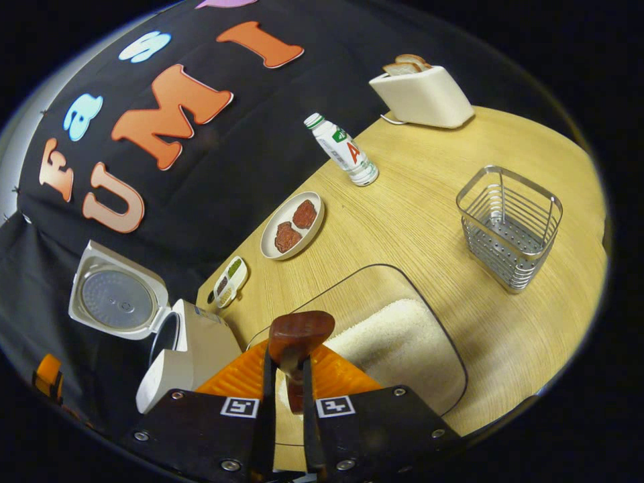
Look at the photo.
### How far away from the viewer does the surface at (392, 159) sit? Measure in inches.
Approx. 17.1 in

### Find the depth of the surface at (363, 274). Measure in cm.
Approx. 32.9 cm

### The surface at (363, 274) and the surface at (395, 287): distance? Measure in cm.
Approx. 6.4 cm

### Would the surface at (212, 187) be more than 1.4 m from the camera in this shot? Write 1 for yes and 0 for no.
0

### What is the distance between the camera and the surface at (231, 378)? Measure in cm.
Approx. 8.0 cm

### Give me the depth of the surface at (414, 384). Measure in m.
Approx. 0.169 m

